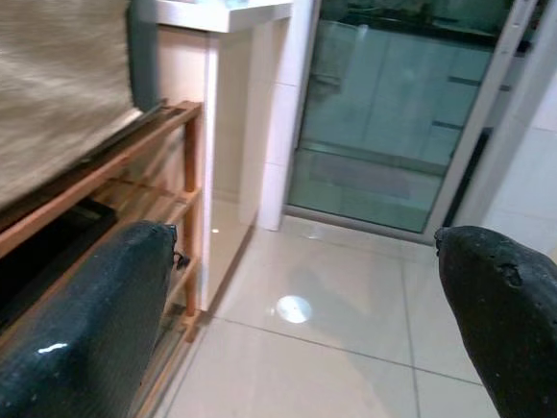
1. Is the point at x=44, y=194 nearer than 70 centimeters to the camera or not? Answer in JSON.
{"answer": true}
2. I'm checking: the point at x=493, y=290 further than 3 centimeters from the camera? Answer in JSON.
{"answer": true}
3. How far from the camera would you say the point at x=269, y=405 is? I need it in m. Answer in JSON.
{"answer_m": 0.882}
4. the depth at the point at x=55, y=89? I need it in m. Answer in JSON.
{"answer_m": 0.370}
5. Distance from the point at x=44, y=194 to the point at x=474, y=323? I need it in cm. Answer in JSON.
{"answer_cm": 42.1}
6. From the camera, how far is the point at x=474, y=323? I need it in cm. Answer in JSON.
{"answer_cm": 8.4}
